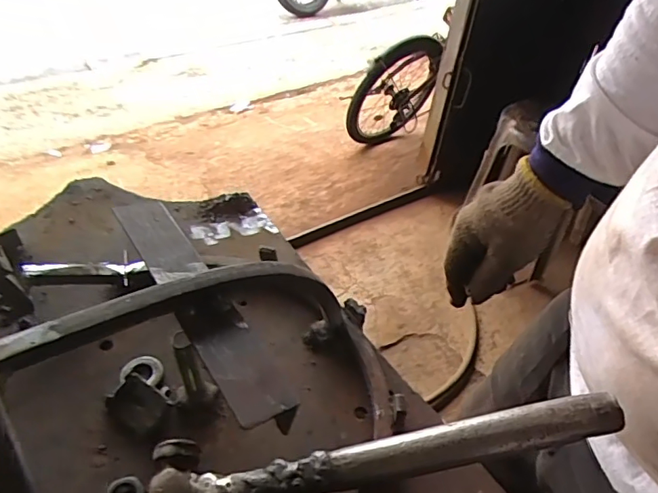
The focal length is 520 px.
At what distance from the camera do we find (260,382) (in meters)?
0.206

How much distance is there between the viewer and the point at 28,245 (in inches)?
14.66

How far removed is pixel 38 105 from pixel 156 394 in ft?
7.352

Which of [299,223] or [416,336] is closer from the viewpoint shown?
[416,336]

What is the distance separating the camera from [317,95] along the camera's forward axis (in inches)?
100.83

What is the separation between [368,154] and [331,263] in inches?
26.73

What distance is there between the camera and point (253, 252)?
0.379 m

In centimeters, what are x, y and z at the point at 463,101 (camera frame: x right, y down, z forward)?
(42.5, -45.6, 163.8)

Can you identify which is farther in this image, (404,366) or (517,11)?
(517,11)

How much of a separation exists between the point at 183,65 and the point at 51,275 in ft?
7.759

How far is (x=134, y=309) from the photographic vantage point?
0.693 ft

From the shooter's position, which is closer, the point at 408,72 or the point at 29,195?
the point at 29,195

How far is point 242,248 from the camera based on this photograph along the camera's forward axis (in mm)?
387

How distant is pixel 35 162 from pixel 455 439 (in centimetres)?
199.0

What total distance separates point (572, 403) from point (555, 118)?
0.258 meters

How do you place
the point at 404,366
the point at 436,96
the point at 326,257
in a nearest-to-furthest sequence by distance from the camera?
the point at 404,366, the point at 326,257, the point at 436,96

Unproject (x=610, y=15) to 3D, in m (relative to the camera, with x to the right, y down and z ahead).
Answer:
(0.939, -0.770, 1.734)

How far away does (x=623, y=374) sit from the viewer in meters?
0.283

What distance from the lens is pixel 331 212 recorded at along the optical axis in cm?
166.7

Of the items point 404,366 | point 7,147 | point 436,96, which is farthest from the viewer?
point 7,147

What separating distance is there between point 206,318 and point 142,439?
0.099m

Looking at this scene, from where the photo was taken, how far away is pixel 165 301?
21.7 centimetres

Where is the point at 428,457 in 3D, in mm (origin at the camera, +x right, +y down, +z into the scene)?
(49, 103, 254)
